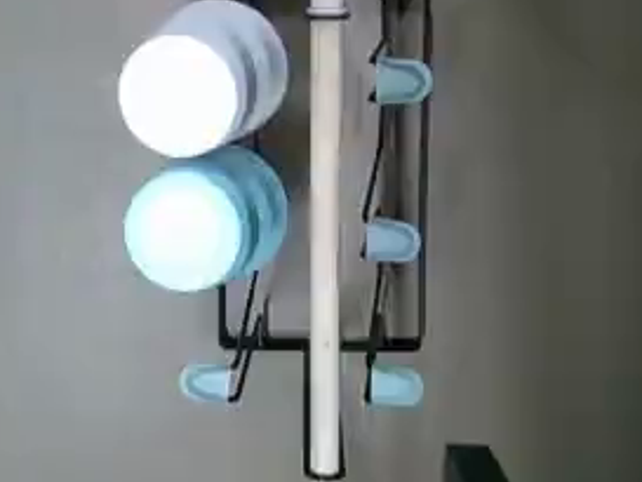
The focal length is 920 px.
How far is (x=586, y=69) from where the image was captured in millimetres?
571

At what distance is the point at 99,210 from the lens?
1.920 ft

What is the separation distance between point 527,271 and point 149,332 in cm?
25.0

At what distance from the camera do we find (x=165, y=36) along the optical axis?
1.306 feet

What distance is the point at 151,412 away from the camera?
62.4 centimetres

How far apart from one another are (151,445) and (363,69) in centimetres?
29.2

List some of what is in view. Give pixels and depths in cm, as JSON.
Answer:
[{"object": "cup holder", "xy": [328, 245], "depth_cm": 41.5}]

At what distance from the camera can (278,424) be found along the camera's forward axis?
2.064 ft

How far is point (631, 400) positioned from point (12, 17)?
1.545ft

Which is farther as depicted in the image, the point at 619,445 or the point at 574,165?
the point at 619,445

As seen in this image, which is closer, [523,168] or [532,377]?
[523,168]

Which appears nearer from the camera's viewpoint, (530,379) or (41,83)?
(41,83)

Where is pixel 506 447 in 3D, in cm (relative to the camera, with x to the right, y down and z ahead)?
(12.2, 13.6, 63.7)

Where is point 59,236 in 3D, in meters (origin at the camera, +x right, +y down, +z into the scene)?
(-0.172, -0.003, 0.589)

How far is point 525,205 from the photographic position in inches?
23.33

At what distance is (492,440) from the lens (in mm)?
636

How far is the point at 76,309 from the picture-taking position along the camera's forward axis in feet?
1.978

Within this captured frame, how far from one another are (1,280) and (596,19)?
41.4 centimetres
